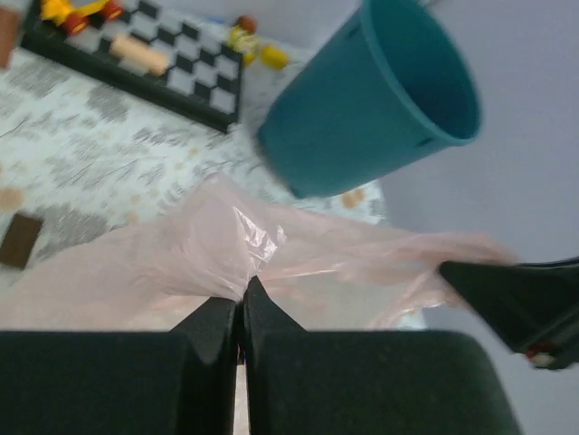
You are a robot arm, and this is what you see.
Should a planner that only sees the right half of the picture be able to grasp the checkered board seen at [196, 90]?
No
Pushed sideways the short way to the frame's border, which border does the checkered board seen at [196, 90] hit, left or right?
Left
